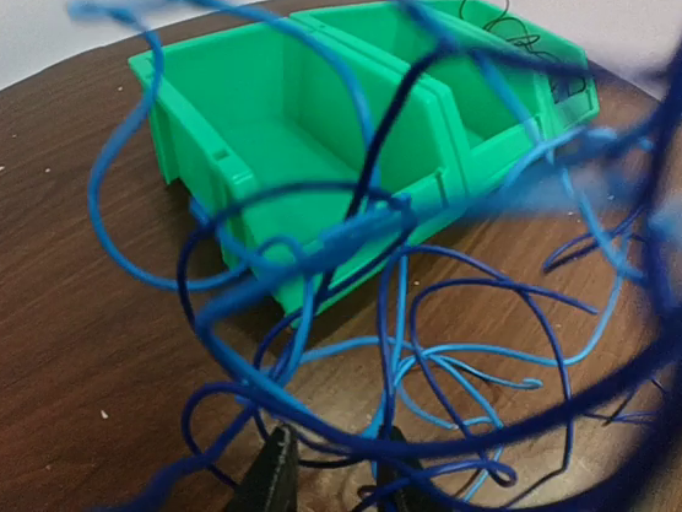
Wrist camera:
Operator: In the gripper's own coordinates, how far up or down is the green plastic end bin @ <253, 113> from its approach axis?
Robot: up 4.3 centimeters
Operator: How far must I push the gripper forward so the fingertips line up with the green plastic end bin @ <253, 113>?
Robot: 24.2 centimeters
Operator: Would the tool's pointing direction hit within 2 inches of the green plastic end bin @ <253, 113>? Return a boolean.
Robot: false
